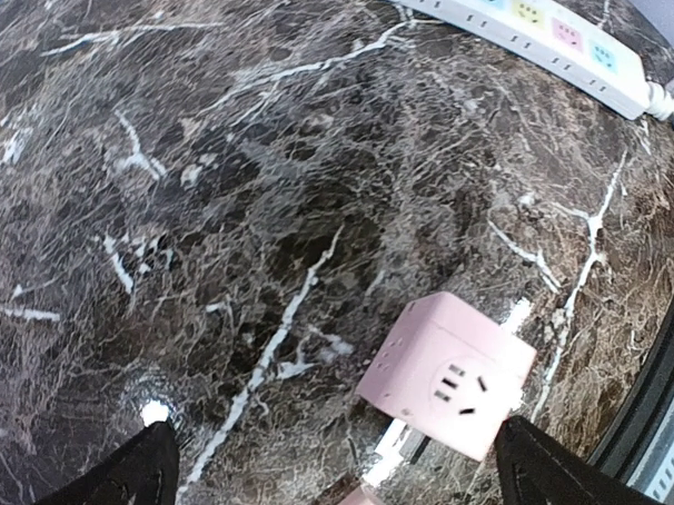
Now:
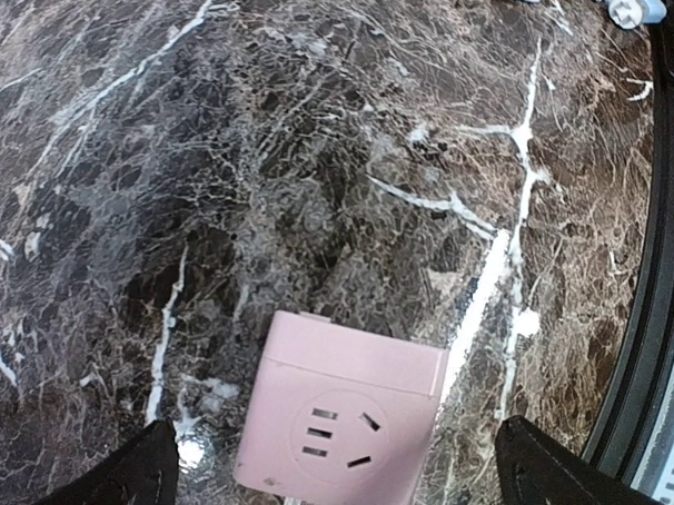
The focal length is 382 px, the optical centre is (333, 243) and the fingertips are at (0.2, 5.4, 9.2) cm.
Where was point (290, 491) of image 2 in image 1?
[417, 422]
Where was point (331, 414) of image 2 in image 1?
[459, 372]
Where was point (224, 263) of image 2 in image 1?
[370, 248]
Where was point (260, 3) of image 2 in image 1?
[432, 50]
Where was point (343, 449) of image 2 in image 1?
[459, 399]
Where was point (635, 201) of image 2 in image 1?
[660, 299]
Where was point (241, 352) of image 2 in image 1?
[365, 320]
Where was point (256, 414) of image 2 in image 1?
[414, 358]
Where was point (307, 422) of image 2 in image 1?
[444, 372]
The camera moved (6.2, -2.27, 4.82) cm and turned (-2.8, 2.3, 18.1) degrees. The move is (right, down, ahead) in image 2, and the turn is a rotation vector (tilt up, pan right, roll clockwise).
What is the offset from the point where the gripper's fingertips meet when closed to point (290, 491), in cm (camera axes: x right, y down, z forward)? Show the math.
In image 1: (417, 422)
Lens distortion: too large to triangulate
Estimated depth ≈ 10.0 cm
Right of the camera ≈ -1.3 cm
Down from the camera ≈ 7.6 cm
Offset = (right, down, depth) − fingertips = (-1.3, 7.6, 10.0) − (0.2, 5.4, 9.2) = (-1.5, 2.2, 0.8) cm
Between the fingers? no
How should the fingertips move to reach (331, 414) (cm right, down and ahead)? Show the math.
In image 1: (459, 372)
Lens distortion: too large to triangulate
Estimated depth ≈ 10.7 cm
Right of the camera ≈ -0.1 cm
Down from the camera ≈ 5.1 cm
Offset = (right, down, depth) − fingertips = (-0.1, 5.1, 10.7) − (0.2, 5.4, 9.2) = (-0.3, -0.3, 1.5) cm
Between the fingers? maybe
